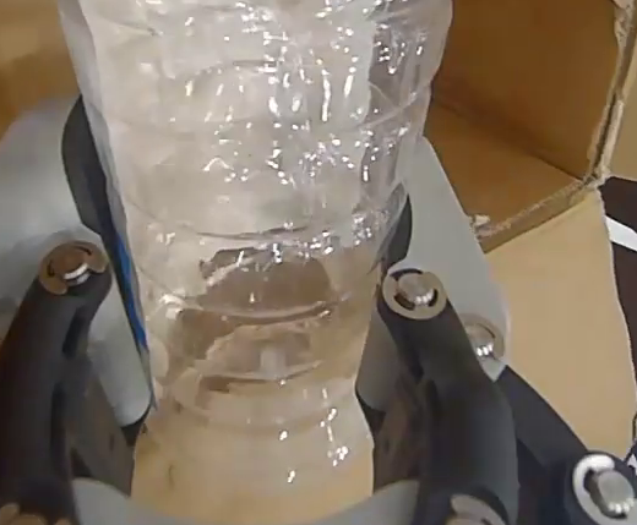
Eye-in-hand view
[request] What's the range from the camera to the point at (442,356)? Roughly is fine.
[reply] 9 cm
[request] How far is the point at (610,433) from the point at (442,356)? Roughly is fine.
[reply] 23 cm
[request] Which of these two is further from the camera: the point at (47,335), the point at (610,433)?
[reply] the point at (610,433)
[request] Estimate the true distance between the point at (47,335) and the point at (620,411). Roughly is fine.
[reply] 27 cm
[request] How far away does the point at (64,327) sit from the point where this was shot? Roughly is fine.
[reply] 9 cm
[request] Quick sanity check: the point at (545,39) more than 13 cm out from the camera?
[reply] yep
[request] At what distance from the camera does the point at (5,85) appear? Roughly is fine.
[reply] 24 cm
